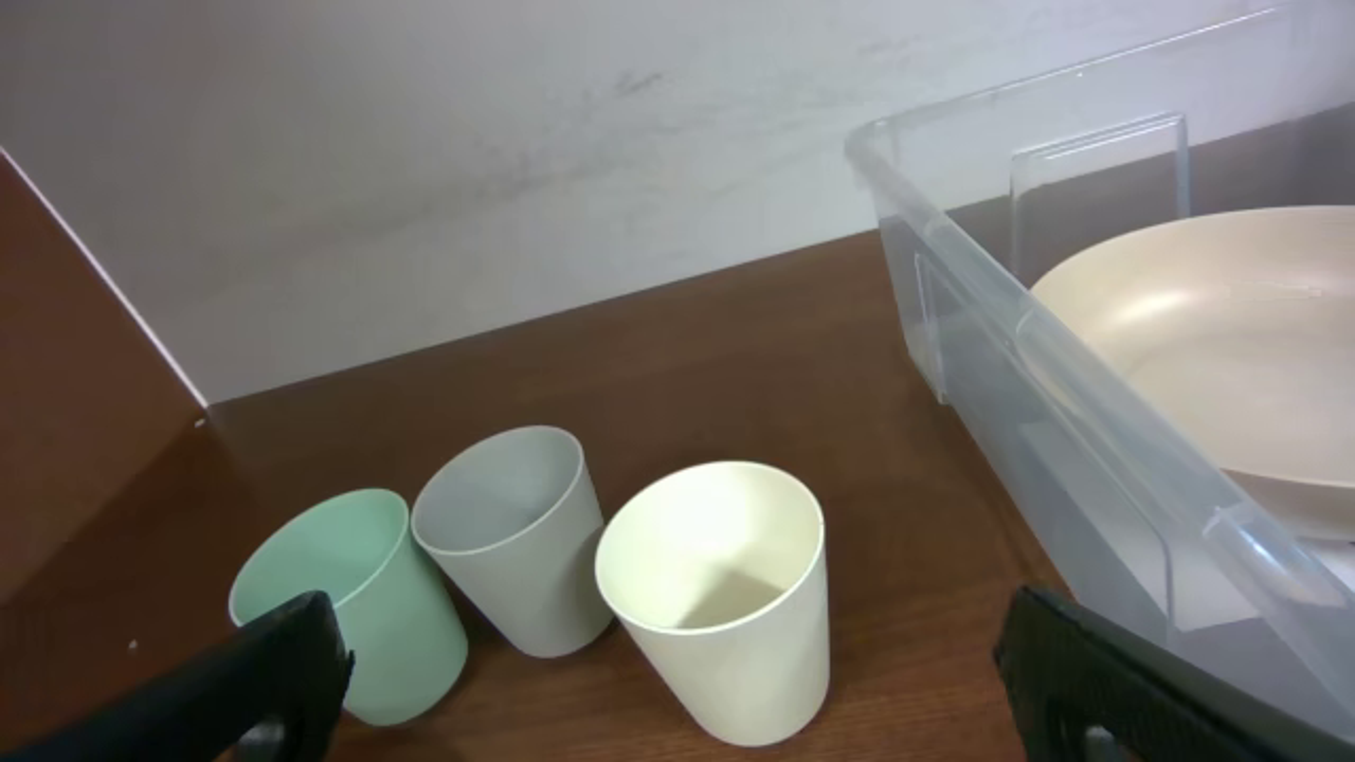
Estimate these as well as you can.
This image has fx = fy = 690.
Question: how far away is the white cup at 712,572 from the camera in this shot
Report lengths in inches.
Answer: 10.8 in

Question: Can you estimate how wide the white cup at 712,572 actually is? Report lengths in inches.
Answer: 2.8 in

